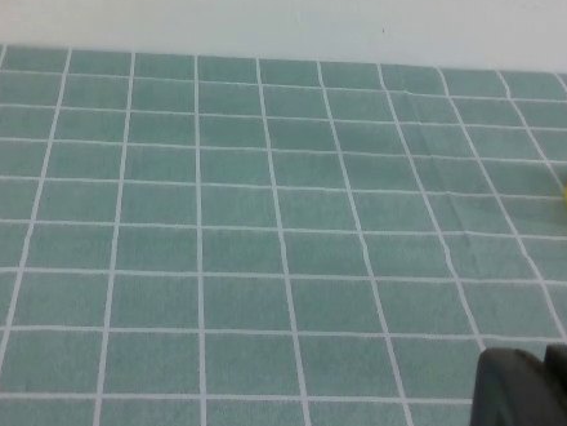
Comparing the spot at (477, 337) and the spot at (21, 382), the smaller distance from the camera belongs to the spot at (21, 382).
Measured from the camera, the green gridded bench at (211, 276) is 44.7 centimeters away.
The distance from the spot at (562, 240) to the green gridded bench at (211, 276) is 22.9 centimeters.
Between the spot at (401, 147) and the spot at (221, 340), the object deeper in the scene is the spot at (401, 147).
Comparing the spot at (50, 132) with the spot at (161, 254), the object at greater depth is the spot at (50, 132).
